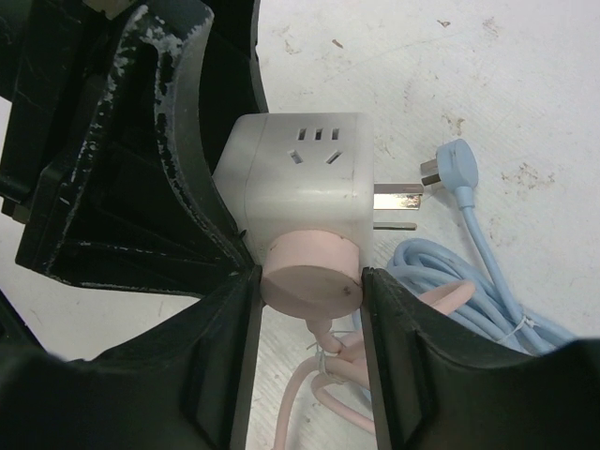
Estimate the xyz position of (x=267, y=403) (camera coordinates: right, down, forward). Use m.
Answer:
(-0.023, 0.126, 0.287)

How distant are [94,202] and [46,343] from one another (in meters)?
0.269

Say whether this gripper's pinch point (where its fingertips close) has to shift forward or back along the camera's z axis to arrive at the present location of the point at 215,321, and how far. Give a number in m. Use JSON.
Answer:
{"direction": "back", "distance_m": 0.056}

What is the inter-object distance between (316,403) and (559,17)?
0.363m

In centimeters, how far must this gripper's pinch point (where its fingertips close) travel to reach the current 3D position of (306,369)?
15.0

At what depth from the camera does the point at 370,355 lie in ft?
0.430

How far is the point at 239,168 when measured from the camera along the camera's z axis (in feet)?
0.488

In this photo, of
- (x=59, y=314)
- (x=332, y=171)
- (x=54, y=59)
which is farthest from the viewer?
(x=59, y=314)

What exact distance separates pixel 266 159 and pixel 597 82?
0.304 meters

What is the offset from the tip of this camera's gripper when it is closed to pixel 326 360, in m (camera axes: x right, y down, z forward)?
(0.008, 0.044, 0.035)

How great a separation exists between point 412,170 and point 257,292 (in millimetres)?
211

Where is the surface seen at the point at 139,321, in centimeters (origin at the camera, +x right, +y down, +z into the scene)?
(-12.3, 7.4, 31.8)

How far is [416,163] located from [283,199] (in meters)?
0.203

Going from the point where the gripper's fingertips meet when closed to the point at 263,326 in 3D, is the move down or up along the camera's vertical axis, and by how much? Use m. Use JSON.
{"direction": "down", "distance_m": 0.057}

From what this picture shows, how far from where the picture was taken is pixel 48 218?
113 mm

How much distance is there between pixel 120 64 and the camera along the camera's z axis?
0.259 feet

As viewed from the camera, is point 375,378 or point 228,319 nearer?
point 228,319

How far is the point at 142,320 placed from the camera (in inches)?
12.52

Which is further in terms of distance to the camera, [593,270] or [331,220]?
[593,270]

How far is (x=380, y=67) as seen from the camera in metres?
0.339

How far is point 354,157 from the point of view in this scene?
147mm

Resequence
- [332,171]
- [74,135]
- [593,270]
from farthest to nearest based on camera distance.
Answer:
[593,270] > [332,171] > [74,135]

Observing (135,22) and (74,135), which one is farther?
(74,135)

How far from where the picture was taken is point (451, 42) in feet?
1.098

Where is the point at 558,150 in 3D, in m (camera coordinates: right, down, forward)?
(0.196, -0.057, 0.298)

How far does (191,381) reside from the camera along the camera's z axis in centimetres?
7.2

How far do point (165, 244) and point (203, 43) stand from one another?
71 millimetres
